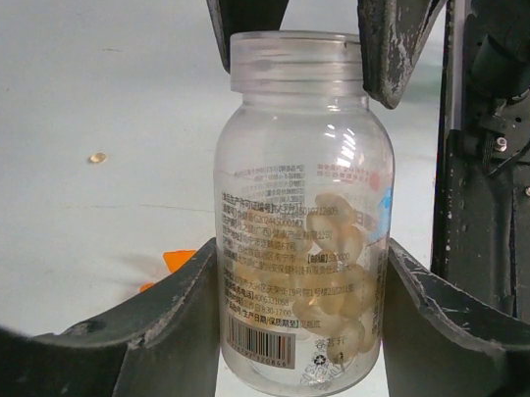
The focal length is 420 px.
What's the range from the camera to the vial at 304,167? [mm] Its depth is about 97 mm.
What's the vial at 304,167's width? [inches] About 2 in across.
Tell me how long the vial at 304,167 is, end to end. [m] close to 0.09 m
